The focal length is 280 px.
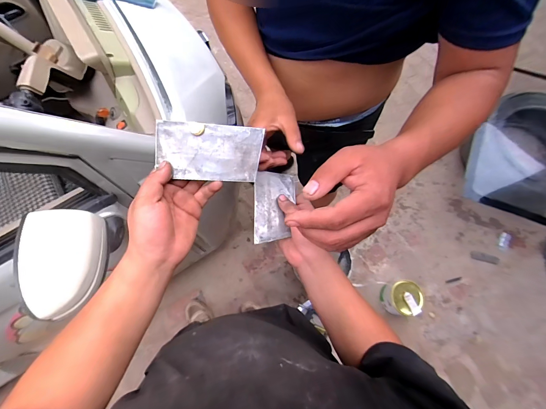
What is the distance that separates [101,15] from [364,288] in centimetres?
148.4

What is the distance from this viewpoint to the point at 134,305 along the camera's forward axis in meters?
0.33

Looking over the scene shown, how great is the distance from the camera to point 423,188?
5.705ft

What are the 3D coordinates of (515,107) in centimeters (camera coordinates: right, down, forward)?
(118.2, -47.3, 137.7)

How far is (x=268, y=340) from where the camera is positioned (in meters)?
0.38

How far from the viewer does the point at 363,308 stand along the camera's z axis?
0.44m

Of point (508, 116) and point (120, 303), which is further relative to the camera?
point (508, 116)

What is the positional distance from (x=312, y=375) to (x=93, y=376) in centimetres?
24.3

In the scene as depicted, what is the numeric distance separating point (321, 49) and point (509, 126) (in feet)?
4.92

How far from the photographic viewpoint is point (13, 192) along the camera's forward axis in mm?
983

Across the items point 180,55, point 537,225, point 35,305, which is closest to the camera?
point 35,305

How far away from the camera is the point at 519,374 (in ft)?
4.32

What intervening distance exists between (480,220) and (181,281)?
5.080 ft

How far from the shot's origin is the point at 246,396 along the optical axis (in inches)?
10.42

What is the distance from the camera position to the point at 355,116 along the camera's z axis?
0.64 metres

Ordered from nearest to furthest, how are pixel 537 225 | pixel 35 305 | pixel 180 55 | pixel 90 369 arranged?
pixel 90 369 < pixel 35 305 < pixel 180 55 < pixel 537 225

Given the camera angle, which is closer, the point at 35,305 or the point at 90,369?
the point at 90,369

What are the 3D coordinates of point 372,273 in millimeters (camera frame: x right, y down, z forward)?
(527, 368, 1499)

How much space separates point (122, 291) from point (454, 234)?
1.61 metres

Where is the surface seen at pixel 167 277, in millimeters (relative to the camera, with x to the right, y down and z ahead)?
(-133, 92, 357)

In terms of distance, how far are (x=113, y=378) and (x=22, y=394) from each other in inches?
3.33

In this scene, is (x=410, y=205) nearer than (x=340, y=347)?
No

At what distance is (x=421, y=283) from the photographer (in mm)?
1470
